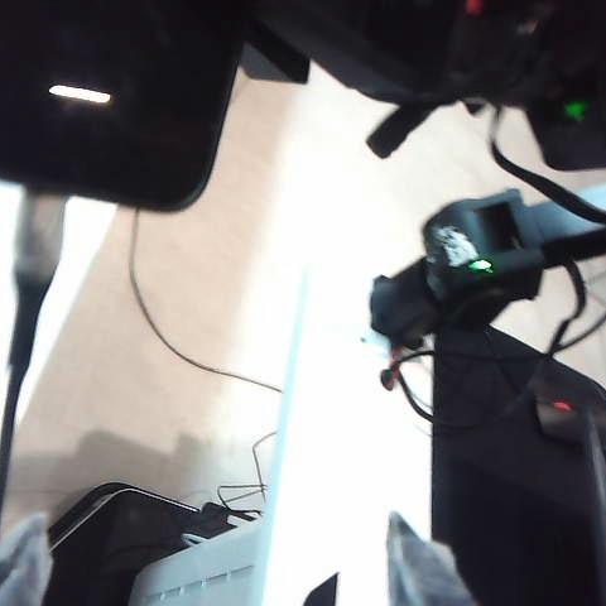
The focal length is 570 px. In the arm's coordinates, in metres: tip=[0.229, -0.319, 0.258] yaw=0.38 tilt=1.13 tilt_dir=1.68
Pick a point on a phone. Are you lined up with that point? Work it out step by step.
Phone: at (48, 95)
Spot straight below the gripper: left of the image
Error right in the image ≈ -0.045 m, after correcting for the viewing angle (in raw pixels, the point is right of the landing spot)
Error up in the image ≈ 0.077 m
Image right, in the arm's axes = (cos(yaw), sin(yaw)) = (cos(0.38), sin(0.38)) = (0.929, 0.371)
Image up, in the arm's axes = (-sin(yaw), cos(yaw)) = (-0.371, 0.929)
Move = error right * image right + error up * image up = -0.045 * (0.929, 0.371) + 0.077 * (-0.371, 0.929) = (-0.070, 0.055) m
Target = tip + move = (0.229, -0.319) + (-0.070, 0.055) = (0.159, -0.264) m
Length of the move = sqrt((-0.070)^2 + 0.055^2) = 0.089 m
Lined up (within 0.02 m)? 0.089 >= 0.02, so no
